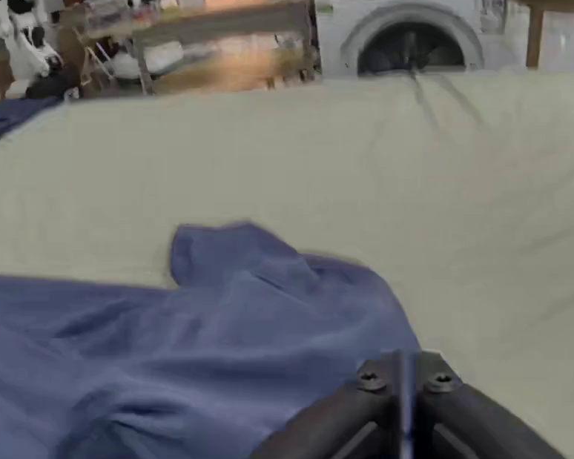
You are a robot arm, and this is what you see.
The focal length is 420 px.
1. So which is further, the spot at pixel (221, 221) or the spot at pixel (460, 119)?
spot at pixel (460, 119)
2. Give the depth of the spot at pixel (452, 162) relative to the camera. Report lengths in mm.
488
3. The spot at pixel (563, 205) — depth? Report lengths in mm.
371
